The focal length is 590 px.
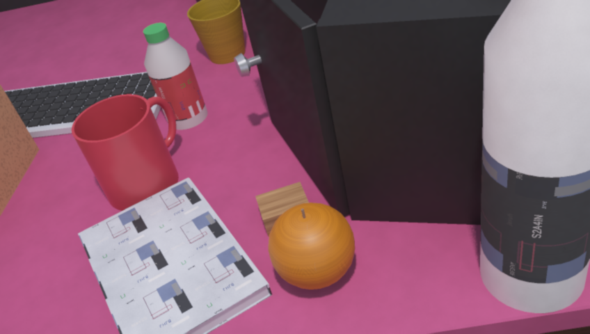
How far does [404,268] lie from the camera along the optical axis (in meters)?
0.558

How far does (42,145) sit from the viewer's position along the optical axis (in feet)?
2.781

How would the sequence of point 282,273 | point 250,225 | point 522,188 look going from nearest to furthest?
point 522,188
point 282,273
point 250,225

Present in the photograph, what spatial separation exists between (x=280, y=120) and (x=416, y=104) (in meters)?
0.242

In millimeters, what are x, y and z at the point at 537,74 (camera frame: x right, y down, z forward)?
(146, -56, 355)

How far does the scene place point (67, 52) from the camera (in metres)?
1.075

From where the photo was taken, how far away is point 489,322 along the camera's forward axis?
49.9cm

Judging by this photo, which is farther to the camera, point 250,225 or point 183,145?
point 183,145

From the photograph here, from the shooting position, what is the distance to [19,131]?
799mm

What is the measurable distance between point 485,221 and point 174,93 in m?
0.453

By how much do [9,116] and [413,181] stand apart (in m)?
0.546

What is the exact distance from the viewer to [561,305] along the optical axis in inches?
19.35

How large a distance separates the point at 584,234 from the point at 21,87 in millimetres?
904

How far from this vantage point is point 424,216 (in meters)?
0.591

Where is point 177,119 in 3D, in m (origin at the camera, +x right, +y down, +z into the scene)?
(-0.161, -0.065, 0.800)

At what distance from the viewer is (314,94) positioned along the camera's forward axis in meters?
0.521

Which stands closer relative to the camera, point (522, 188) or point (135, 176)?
point (522, 188)
